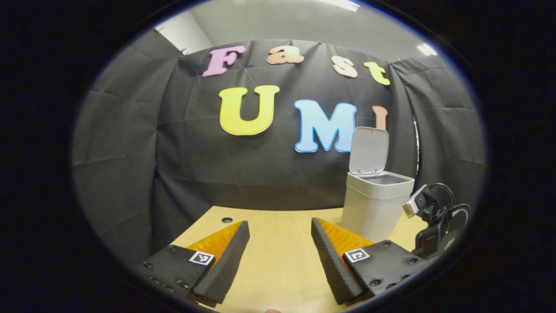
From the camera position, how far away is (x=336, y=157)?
0.757 m

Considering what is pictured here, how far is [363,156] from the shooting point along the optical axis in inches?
19.50

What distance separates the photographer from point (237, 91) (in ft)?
2.278

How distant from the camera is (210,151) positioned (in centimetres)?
72.3

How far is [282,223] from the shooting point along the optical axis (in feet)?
2.021

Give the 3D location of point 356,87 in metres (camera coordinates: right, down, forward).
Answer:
(0.554, -0.581, 0.723)

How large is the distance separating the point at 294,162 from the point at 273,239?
1.503 feet

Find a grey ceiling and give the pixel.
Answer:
(278,22)

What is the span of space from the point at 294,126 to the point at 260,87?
330mm

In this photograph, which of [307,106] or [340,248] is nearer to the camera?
[340,248]

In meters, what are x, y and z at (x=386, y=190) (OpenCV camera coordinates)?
(0.318, 0.097, 0.303)

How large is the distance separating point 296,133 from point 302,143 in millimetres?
72

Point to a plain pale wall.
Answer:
[184, 32]

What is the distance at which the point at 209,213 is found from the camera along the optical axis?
65.8 centimetres

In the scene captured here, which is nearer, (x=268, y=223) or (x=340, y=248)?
(x=340, y=248)

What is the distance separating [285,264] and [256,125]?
0.724 m

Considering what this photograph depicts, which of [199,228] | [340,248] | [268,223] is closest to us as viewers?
[340,248]

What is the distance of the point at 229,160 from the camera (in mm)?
734

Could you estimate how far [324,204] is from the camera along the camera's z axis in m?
0.783
